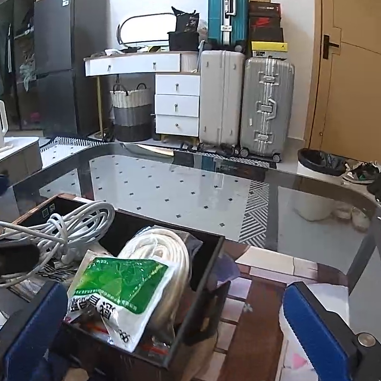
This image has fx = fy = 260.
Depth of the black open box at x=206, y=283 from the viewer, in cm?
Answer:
16.1 centimetres.
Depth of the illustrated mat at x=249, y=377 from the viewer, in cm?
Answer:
16.3 centimetres.
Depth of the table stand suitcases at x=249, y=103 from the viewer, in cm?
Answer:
174.8 centimetres.
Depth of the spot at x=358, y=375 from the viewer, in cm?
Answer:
4.5 centimetres.
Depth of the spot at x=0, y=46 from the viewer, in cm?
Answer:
204.1 centimetres.
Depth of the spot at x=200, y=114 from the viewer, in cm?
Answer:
189.6 centimetres.
